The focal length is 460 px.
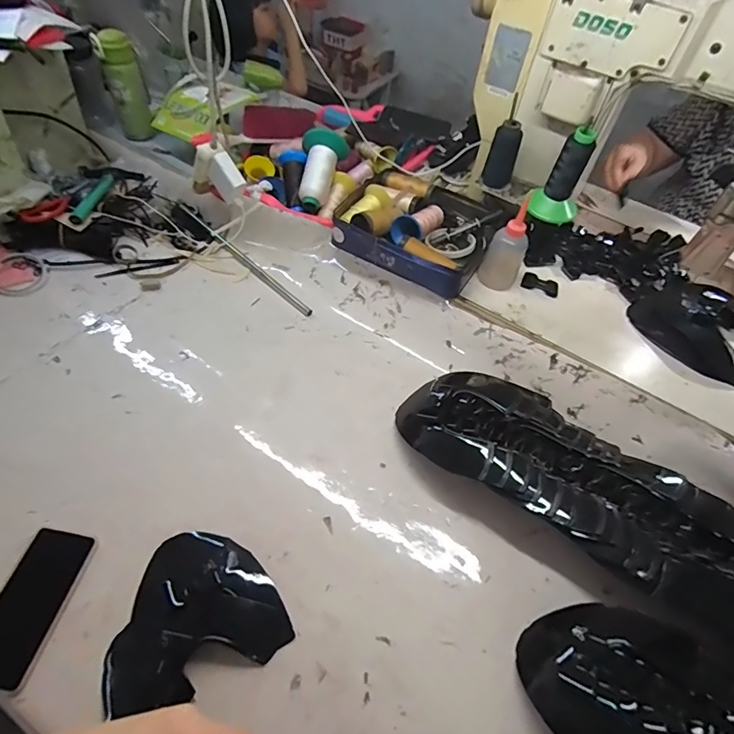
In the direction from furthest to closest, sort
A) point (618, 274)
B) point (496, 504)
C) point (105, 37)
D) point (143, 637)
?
point (105, 37), point (618, 274), point (496, 504), point (143, 637)

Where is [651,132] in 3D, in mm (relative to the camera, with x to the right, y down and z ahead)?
(631, -521, 1029)

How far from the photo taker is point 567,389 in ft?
2.42

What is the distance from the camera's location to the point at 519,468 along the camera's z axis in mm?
616

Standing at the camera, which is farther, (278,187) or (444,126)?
(444,126)

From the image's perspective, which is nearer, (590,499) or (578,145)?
(590,499)

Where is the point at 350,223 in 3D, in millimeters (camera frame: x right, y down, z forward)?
(-29, -248, 799)

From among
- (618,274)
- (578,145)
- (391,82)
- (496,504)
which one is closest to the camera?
(496,504)

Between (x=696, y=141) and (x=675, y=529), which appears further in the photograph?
(x=696, y=141)

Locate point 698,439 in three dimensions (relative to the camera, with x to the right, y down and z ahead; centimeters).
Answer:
(47.9, 10.5, 67.2)

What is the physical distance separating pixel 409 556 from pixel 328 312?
17.65 inches

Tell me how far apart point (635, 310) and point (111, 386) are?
870mm

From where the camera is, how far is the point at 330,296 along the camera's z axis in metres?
0.87

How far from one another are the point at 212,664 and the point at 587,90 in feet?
3.00

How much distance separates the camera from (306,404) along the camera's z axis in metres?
0.72

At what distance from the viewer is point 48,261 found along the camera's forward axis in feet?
2.79

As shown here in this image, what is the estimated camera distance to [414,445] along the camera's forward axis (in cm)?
72.2

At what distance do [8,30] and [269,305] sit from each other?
0.68 meters

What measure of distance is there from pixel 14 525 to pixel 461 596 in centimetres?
56.2

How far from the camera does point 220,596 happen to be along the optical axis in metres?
0.53

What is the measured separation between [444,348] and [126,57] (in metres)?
0.91

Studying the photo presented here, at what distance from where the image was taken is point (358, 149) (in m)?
1.05

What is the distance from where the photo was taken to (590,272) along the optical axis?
846 mm
